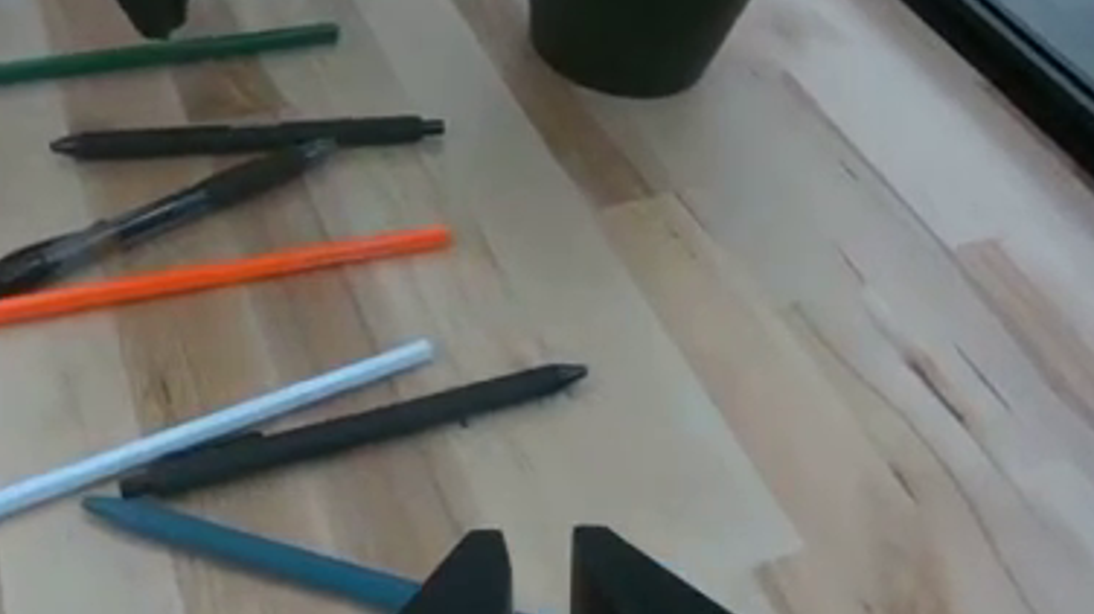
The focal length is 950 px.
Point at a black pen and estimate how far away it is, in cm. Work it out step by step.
Pixel: (202, 467)
Opposite edges: (120, 488), (585, 370)
Size in the image = sqrt((585 - 120)^2 + (488 - 370)^2) = 480 px
True size: about 14.6 cm
Distance from the camera = focal length * true size / size in the image = 950 * 14.6 / 480 = 28.9 cm
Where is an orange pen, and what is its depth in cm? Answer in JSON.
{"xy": [222, 274], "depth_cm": 31.6}
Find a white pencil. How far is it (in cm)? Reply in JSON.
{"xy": [254, 411], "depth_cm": 28.5}
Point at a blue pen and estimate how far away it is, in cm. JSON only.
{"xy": [144, 519], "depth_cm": 25.8}
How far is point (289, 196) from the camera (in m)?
0.35
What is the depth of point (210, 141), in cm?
35.2
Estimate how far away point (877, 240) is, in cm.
36.8
